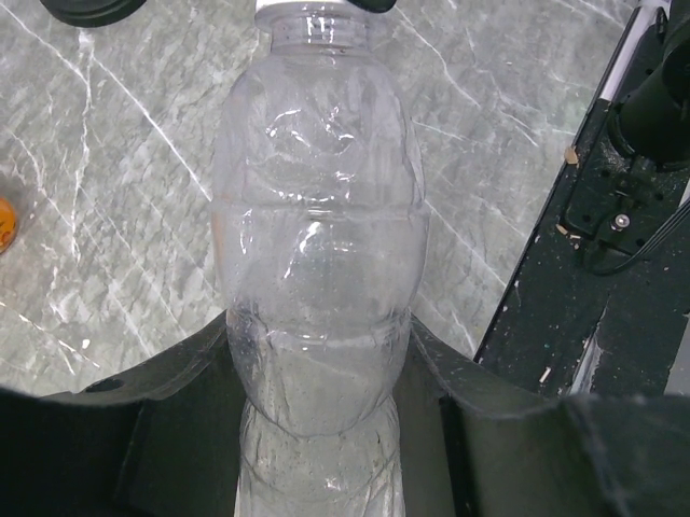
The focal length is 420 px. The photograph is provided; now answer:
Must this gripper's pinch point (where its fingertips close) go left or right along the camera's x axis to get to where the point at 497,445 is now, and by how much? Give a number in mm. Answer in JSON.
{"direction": "right", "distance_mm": 23}

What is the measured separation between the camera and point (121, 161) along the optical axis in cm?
35.3

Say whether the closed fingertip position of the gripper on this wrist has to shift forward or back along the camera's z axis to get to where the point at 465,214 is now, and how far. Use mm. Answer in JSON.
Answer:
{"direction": "forward", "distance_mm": 172}

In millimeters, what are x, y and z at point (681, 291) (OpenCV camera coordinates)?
(237, 21, 293)

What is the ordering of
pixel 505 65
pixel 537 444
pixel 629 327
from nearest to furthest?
pixel 537 444 → pixel 629 327 → pixel 505 65

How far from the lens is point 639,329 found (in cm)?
28.8

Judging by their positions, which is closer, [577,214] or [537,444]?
[537,444]

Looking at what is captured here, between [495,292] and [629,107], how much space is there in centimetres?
16.8

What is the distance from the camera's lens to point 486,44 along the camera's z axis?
361 mm

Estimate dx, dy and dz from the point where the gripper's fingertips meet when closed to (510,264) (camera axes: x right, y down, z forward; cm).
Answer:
(12.9, -1.5, 16.0)

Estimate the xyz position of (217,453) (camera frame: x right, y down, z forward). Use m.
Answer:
(-0.029, 0.045, 0.097)

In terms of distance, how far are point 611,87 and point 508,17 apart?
10.7 cm

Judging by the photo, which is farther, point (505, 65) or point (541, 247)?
point (505, 65)

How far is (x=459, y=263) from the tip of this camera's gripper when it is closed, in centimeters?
18.8

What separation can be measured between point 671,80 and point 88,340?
422 mm

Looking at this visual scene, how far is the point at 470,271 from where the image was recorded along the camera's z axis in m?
0.310

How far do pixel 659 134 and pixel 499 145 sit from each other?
0.343ft

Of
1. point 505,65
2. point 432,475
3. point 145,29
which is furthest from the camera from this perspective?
point 145,29

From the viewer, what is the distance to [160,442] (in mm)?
67

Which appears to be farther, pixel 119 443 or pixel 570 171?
pixel 570 171

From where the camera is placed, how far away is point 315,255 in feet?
0.285

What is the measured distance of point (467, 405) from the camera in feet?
0.216

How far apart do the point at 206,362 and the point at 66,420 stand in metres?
0.047

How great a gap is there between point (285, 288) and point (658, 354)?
303mm

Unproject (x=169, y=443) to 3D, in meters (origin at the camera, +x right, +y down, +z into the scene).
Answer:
(-0.029, 0.030, 0.070)

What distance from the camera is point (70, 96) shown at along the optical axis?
14.70 inches

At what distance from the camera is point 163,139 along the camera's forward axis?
0.356m
